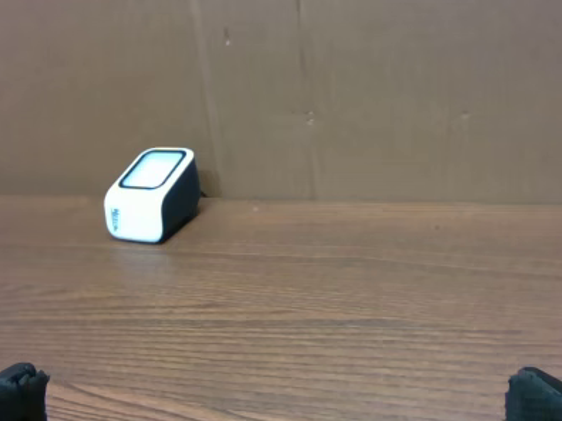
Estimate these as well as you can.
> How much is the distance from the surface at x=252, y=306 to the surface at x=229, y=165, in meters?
Estimated: 0.293 m.
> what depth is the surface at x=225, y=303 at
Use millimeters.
Depth: 446 mm.
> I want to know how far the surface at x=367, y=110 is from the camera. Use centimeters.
It's about 58.3 cm away.
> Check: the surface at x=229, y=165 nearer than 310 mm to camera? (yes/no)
No.
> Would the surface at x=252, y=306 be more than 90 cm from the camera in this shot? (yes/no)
No.
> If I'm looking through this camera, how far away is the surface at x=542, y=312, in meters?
Estimated at 0.381 m.
